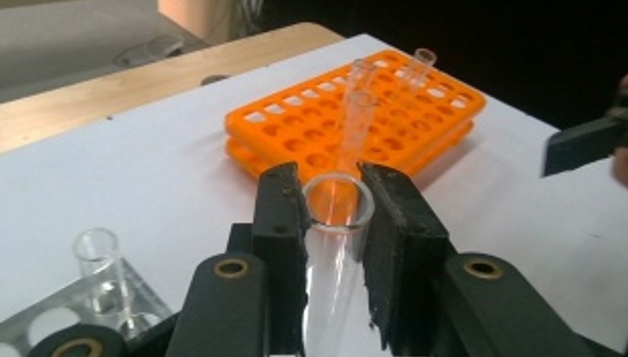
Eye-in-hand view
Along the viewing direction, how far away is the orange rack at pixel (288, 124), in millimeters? 357
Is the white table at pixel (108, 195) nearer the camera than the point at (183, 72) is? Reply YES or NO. YES
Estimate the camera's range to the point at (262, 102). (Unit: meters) 0.361
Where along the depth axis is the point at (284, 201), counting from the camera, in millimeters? 92
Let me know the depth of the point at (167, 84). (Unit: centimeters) 48.7
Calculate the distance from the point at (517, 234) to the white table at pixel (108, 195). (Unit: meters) 0.328
